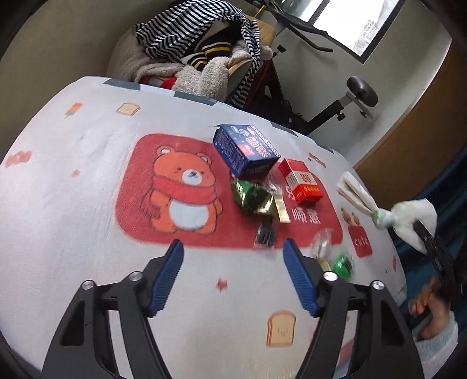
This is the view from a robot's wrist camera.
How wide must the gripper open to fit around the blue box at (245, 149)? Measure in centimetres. 11.5 centimetres.
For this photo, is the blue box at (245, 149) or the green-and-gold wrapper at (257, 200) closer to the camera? The green-and-gold wrapper.
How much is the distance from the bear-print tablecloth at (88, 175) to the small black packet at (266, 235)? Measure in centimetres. 24.2 centimetres.
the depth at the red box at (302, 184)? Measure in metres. 0.295 metres.
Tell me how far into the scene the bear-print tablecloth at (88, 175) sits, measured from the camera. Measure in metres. 0.167 metres.
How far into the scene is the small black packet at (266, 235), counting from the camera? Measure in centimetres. 22.9 centimetres.
